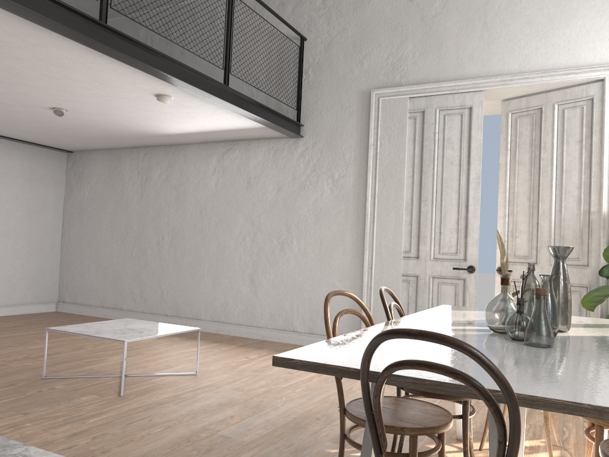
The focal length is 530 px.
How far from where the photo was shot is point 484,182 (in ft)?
146

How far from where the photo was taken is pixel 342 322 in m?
5.95

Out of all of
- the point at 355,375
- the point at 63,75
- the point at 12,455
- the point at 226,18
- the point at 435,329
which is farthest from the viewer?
the point at 226,18

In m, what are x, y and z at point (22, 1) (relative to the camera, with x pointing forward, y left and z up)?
(3.15, 1.69, 1.38)

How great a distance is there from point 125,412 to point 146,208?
4.40 meters

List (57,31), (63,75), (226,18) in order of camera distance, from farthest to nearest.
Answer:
(226,18) → (63,75) → (57,31)

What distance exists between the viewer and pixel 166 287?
716 cm

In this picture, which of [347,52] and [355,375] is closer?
[355,375]

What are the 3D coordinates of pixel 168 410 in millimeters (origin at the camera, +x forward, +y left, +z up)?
(3478, 896, -1168)

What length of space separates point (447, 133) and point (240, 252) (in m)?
2.86

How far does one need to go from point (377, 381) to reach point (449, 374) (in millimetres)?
209

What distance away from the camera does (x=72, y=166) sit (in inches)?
320

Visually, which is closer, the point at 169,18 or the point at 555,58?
the point at 555,58

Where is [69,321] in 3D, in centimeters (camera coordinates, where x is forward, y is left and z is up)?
(711, 317, -119)

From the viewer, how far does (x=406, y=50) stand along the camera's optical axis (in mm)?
5775

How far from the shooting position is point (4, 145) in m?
7.32

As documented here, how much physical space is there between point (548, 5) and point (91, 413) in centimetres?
533

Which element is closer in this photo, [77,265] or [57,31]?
[57,31]

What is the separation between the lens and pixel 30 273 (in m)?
7.72

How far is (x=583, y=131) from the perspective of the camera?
502 cm

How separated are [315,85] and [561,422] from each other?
435 cm

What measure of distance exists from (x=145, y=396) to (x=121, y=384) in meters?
0.19

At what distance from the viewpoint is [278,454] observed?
281 centimetres
